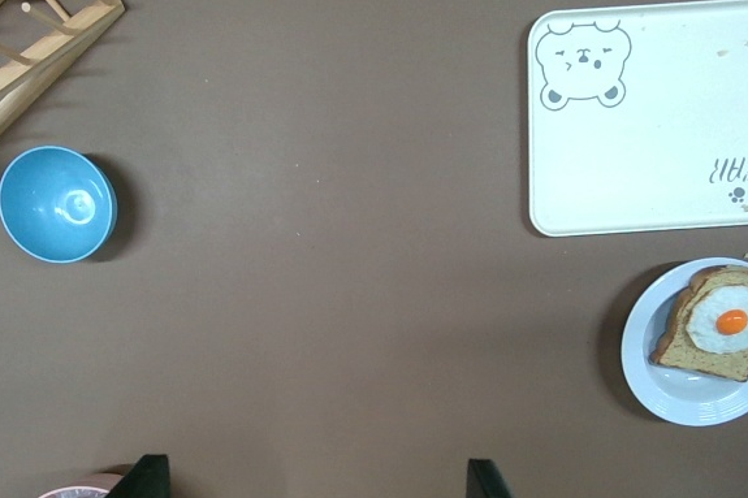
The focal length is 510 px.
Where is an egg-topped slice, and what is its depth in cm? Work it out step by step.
Location: (725, 324)
Endpoints: (724, 286), (724, 353)
Size in the image = 353 - 286 = 67 px
Physical size ≈ 8.1 cm
Distance from the camera = focal length * physical size / size in the image = 510 * 8.1 / 67 = 61.7 cm
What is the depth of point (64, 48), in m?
0.586
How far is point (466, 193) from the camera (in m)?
0.636
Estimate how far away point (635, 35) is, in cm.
60.3
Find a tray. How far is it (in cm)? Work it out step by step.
Location: (647, 92)
Endpoints: (640, 6), (654, 229)
Size in the image = sqrt((654 - 640)^2 + (229 - 6)^2) = 223 px
Physical size ≈ 26.8 cm
Distance from the camera = focal length * physical size / size in the image = 510 * 26.8 / 223 = 61.3 cm
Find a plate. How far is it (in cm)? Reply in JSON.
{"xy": [690, 398], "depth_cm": 65.3}
